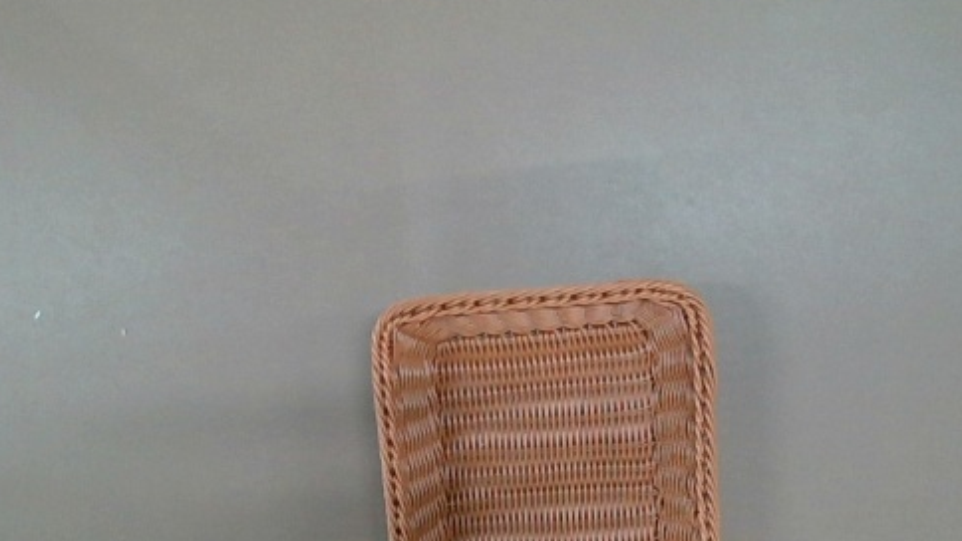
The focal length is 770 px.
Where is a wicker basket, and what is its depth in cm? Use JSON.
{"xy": [547, 414], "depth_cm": 60.3}
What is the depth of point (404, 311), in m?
0.554
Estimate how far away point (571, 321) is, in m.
0.579
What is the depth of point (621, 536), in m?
0.613
